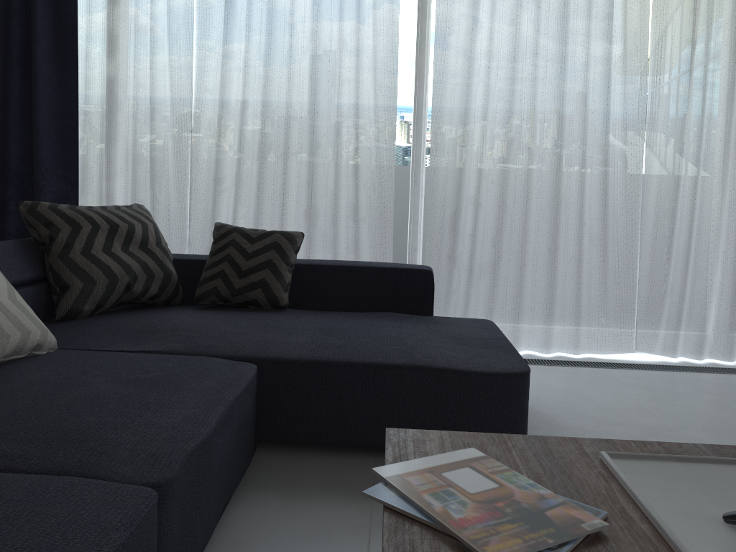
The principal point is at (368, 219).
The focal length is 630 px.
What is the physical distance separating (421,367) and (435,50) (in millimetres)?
1938

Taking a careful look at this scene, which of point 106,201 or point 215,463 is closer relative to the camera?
point 215,463

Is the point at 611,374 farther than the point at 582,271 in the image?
No

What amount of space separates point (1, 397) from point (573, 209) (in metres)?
2.74

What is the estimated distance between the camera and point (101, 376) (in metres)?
1.62

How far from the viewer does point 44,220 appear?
2.39 meters

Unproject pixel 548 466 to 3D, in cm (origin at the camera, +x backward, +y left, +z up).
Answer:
(-113, -32, -44)

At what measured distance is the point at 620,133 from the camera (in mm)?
3309

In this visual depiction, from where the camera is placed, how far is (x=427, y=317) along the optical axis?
8.59 feet

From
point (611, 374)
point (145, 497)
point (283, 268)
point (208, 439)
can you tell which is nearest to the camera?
point (145, 497)

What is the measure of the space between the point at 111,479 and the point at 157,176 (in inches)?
98.5

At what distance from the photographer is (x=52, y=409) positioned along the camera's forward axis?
1386mm

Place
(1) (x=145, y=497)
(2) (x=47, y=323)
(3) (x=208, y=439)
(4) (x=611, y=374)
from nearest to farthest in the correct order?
(1) (x=145, y=497)
(3) (x=208, y=439)
(2) (x=47, y=323)
(4) (x=611, y=374)

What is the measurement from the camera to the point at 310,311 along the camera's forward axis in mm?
2620

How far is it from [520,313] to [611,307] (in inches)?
18.7

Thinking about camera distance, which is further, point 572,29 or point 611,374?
point 572,29

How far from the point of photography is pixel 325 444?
1.97 meters

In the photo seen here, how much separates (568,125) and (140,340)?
237 cm

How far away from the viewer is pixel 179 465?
3.96 feet

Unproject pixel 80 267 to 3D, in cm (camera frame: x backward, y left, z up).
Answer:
(-236, 107, -18)

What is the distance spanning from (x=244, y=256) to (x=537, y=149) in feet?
5.43

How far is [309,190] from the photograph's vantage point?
3.40m

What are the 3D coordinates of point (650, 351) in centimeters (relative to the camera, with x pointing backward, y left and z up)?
(-334, -149, -69)
